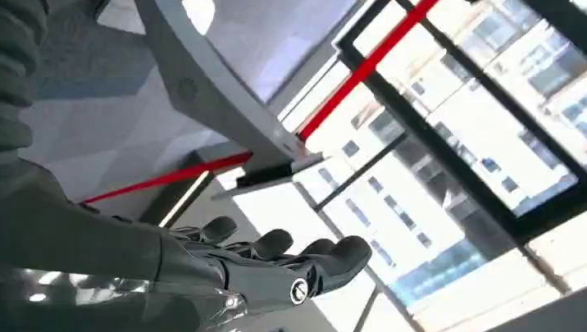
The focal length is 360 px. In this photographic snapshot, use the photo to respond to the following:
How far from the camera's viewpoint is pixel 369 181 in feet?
13.295

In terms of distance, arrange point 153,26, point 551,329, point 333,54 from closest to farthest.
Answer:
point 153,26, point 551,329, point 333,54

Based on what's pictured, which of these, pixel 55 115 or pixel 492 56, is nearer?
pixel 55 115

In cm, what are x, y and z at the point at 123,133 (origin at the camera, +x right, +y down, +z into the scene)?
(-113.5, -21.8, 229.0)

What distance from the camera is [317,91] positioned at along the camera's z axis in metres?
4.087

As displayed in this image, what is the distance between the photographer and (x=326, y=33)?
134.04 inches

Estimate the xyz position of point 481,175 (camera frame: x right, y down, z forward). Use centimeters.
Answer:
(175.4, 9.1, 341.1)

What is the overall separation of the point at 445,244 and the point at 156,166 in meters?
2.991

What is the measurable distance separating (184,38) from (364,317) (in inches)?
122.23

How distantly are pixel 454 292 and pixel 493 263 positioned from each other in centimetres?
50.6

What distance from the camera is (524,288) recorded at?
3.488 meters

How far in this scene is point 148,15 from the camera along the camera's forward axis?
4.390 feet

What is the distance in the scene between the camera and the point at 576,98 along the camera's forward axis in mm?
2960

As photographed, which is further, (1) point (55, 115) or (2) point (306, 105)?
(2) point (306, 105)

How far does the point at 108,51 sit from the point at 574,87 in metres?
3.417

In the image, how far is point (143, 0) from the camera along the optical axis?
1.341 m

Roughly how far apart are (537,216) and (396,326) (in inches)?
67.76

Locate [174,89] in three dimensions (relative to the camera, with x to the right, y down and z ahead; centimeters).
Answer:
(-46.8, -29.8, 135.5)

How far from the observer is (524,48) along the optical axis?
3.079m

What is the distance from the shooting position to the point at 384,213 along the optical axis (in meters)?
4.029

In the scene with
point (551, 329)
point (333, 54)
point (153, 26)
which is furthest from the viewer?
point (333, 54)

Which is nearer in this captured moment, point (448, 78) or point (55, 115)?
point (55, 115)

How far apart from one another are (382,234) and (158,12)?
3.422m
